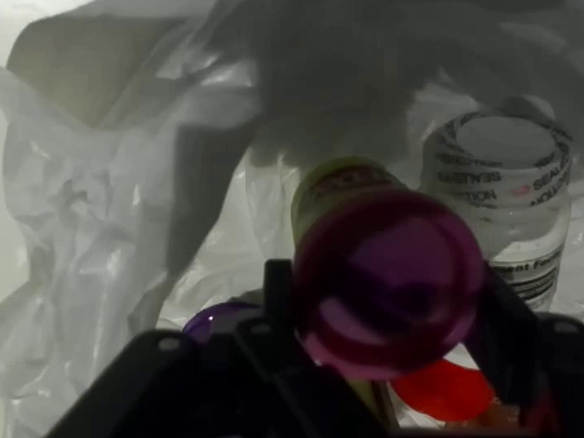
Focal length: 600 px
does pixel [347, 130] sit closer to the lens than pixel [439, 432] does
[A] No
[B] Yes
A

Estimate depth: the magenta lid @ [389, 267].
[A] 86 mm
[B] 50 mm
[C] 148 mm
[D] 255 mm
C

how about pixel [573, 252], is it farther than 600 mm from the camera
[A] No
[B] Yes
A

